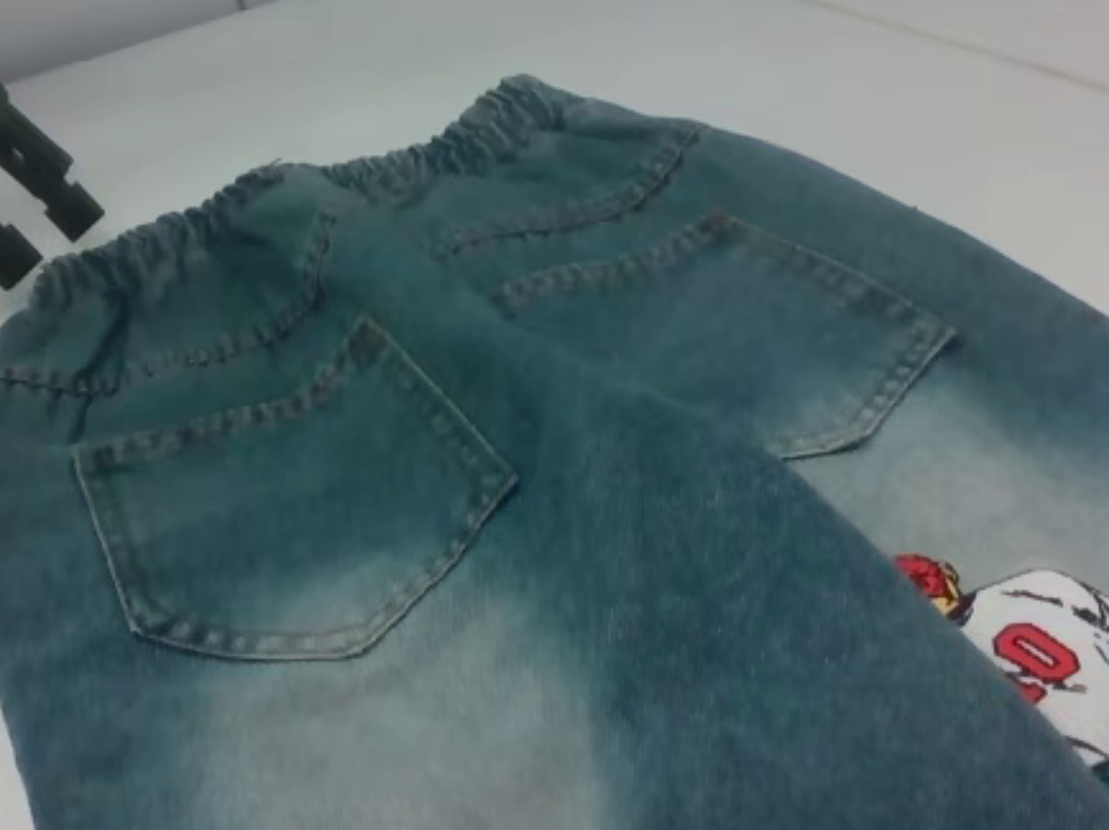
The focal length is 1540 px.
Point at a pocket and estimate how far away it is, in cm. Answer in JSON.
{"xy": [272, 532], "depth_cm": 45.6}
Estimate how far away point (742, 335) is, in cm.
49.8
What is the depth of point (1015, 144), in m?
0.582
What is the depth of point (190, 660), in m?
0.414
